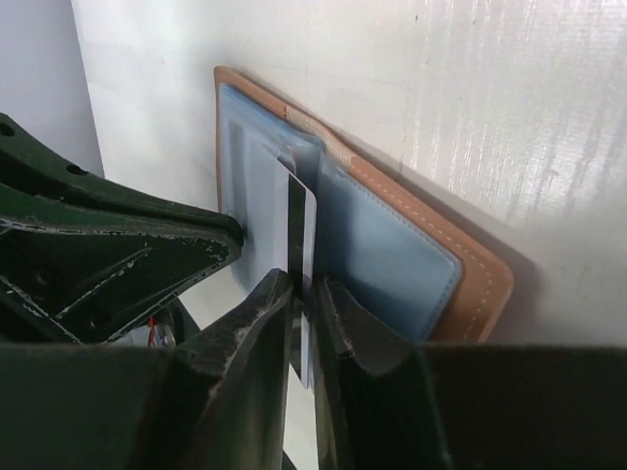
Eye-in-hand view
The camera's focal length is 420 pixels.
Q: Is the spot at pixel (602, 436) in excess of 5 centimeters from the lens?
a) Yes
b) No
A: b
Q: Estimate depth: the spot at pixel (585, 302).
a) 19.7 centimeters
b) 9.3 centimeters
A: b
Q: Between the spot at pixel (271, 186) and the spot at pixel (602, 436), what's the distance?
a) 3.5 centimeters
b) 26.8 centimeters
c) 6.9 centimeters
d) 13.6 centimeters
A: d
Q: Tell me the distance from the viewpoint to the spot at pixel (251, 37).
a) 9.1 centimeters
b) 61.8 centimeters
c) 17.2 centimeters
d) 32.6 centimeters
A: c
